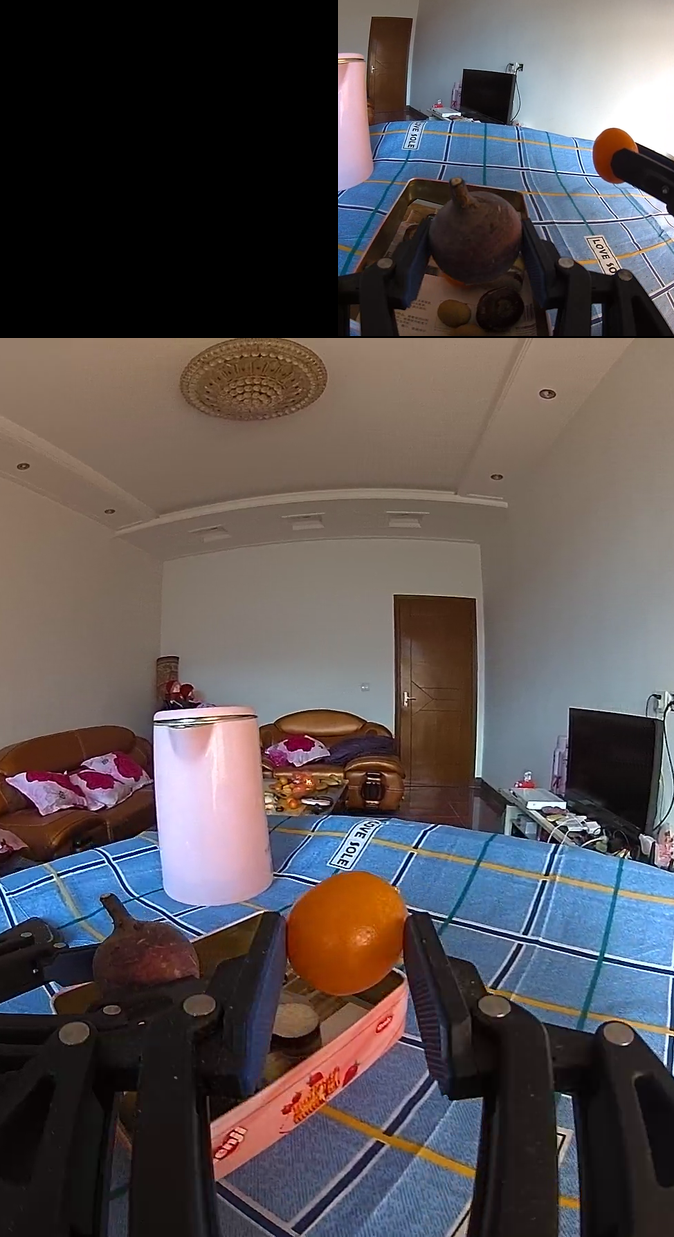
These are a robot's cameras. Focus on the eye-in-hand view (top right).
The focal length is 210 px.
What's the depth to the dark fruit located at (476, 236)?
0.086 m
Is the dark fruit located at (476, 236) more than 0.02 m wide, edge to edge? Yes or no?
Yes
